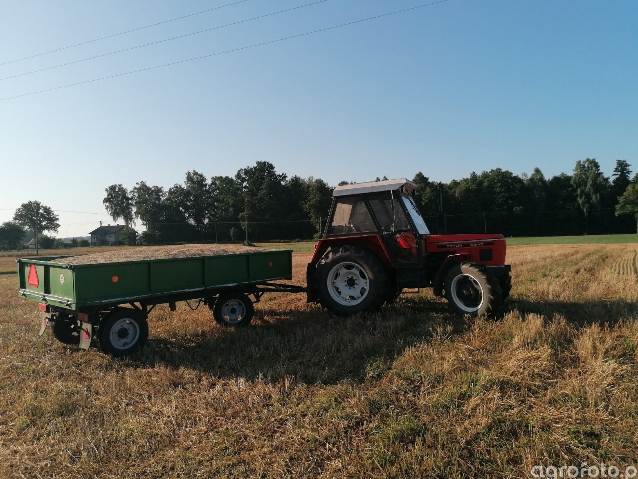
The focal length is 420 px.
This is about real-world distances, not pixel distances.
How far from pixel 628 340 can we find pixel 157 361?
5.84m

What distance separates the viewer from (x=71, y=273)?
5.44 metres

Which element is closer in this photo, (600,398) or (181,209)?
(600,398)

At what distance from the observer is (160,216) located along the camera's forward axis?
70274 mm

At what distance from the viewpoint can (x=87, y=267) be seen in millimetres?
5450

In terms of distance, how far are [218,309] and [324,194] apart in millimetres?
53153

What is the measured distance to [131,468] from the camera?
3105 millimetres

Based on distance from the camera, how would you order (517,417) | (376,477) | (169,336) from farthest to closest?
(169,336) → (517,417) → (376,477)

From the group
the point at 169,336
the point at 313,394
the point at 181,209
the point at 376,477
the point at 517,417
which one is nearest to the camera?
the point at 376,477

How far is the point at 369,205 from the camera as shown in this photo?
6.92 metres

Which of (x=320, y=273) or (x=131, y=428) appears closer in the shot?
(x=131, y=428)

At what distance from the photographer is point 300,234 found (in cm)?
6581

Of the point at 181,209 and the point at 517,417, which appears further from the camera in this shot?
the point at 181,209

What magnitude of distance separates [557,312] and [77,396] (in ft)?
21.9

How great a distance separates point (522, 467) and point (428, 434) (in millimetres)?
680

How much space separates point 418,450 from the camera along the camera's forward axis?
312cm

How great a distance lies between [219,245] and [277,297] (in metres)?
1.96

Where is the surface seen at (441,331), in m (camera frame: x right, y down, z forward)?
(1.64, 1.23, 5.63)

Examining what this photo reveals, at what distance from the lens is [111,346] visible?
5.84 meters

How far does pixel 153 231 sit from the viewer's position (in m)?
67.4

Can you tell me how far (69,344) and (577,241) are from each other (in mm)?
48322

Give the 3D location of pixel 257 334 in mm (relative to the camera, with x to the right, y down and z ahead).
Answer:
(-958, 1482, 6525)

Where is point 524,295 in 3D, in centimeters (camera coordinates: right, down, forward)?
(413, 113, 839)
